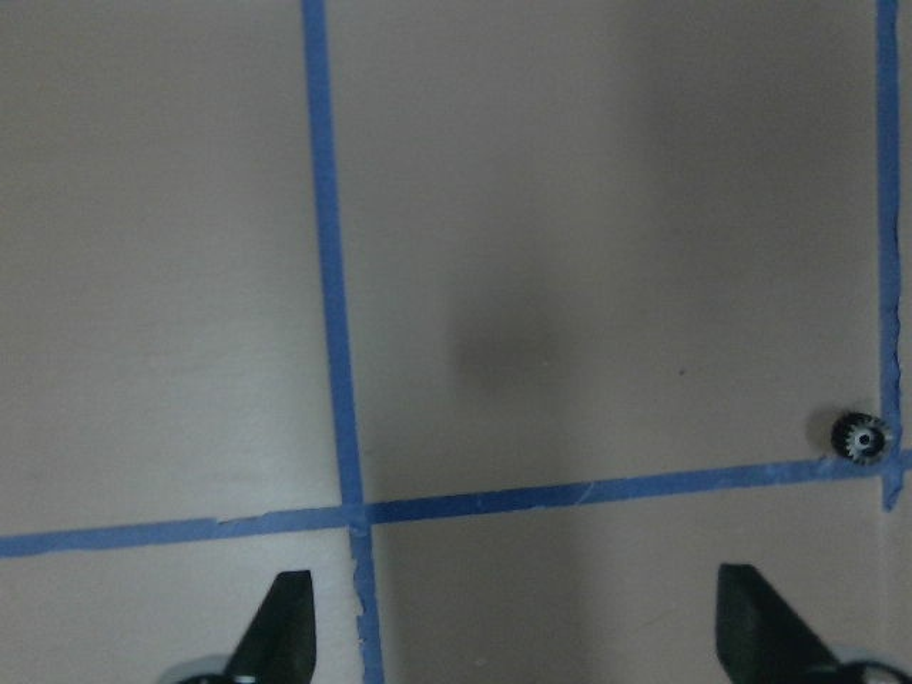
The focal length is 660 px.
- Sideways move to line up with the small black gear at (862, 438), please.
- Should be 16.6 centimeters to the right.
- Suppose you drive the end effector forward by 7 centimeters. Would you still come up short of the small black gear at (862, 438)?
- Yes
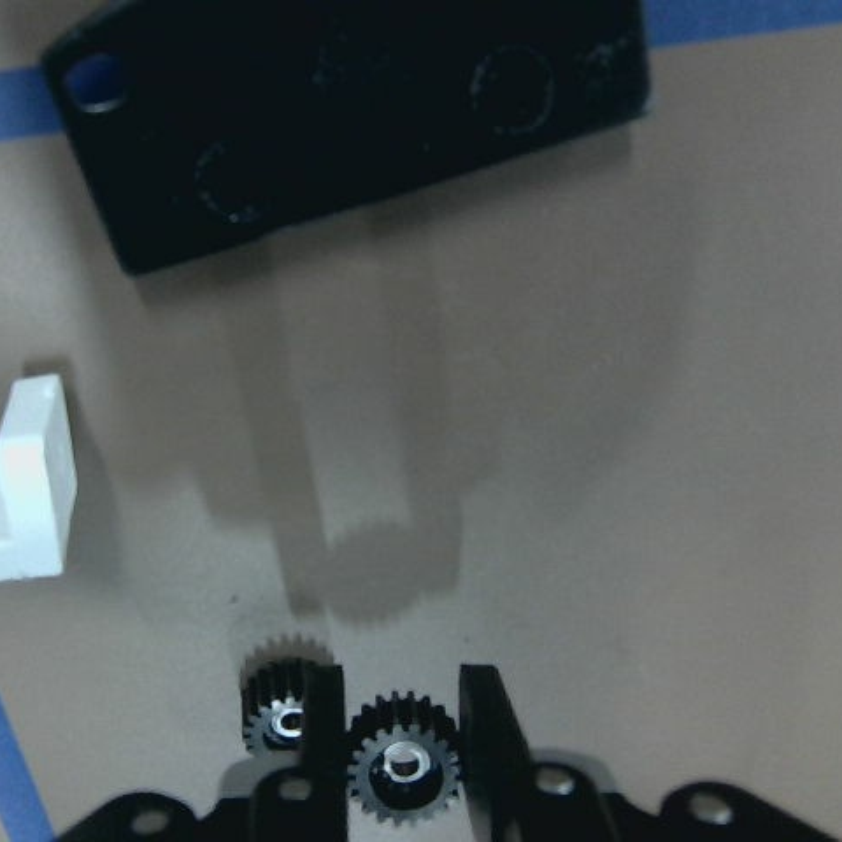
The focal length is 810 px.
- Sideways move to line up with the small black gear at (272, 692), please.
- Should be 2.6 centimeters to the left.
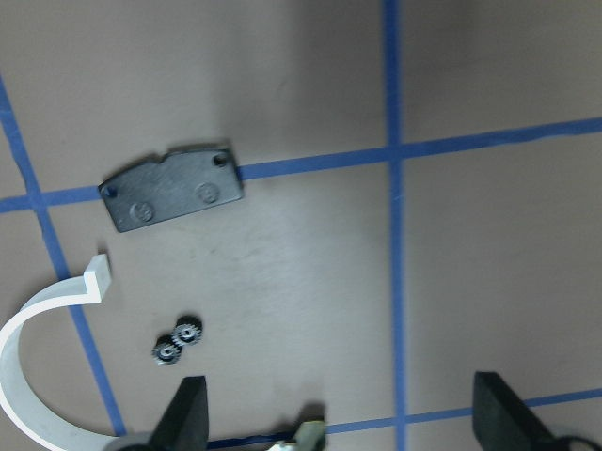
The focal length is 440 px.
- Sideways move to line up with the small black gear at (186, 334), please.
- Should be 10.2 centimeters to the left.
